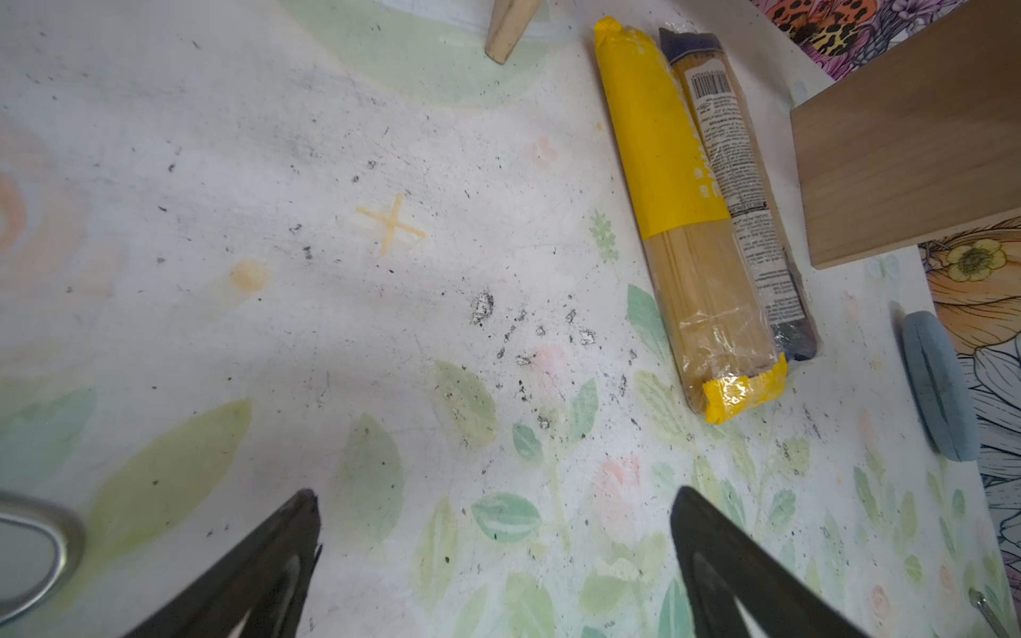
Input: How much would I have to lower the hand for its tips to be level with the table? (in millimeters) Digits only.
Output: 73
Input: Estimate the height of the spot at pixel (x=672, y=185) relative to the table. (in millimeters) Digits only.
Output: 28
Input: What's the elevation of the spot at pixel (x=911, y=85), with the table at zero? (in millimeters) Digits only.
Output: 96
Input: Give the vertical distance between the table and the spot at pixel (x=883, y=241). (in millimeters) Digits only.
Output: 56
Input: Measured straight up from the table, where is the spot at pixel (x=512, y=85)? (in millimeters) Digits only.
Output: 0
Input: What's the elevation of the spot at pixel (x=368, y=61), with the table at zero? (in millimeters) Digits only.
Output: 0
